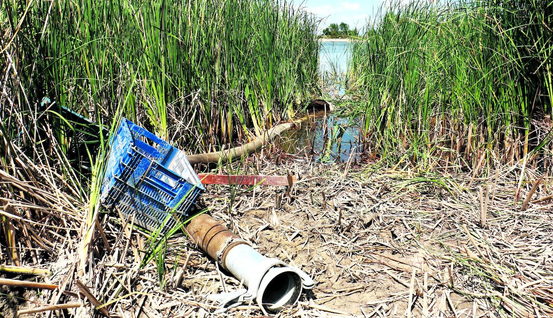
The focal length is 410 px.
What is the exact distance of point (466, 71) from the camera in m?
3.58

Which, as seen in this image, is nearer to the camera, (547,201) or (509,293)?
(509,293)

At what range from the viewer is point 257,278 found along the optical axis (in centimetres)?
192

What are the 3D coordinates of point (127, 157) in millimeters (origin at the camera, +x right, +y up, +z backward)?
(-830, 8, -2299)

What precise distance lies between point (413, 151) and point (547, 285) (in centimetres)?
173

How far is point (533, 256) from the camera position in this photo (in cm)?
231

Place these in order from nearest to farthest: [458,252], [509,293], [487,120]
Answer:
[509,293] < [458,252] < [487,120]

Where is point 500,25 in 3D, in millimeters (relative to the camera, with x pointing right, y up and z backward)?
(1779, 1057, -3273)

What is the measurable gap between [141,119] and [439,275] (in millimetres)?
2532

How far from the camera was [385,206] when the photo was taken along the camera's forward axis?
2.92 metres

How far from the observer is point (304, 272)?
208 centimetres

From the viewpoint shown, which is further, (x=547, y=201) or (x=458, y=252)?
(x=547, y=201)

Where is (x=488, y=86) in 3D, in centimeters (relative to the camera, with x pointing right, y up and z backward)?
(168, 57, -327)

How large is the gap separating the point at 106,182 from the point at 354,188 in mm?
1796

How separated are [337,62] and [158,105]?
817cm

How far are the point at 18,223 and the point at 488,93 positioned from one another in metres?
3.31

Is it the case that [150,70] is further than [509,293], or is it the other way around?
[150,70]

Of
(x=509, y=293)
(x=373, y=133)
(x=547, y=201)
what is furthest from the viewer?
(x=373, y=133)

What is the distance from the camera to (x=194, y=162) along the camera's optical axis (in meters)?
3.37

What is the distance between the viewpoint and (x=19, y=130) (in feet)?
6.75

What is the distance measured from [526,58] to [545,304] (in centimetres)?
204

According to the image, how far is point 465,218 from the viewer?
8.83 feet

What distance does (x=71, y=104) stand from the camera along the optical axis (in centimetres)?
266
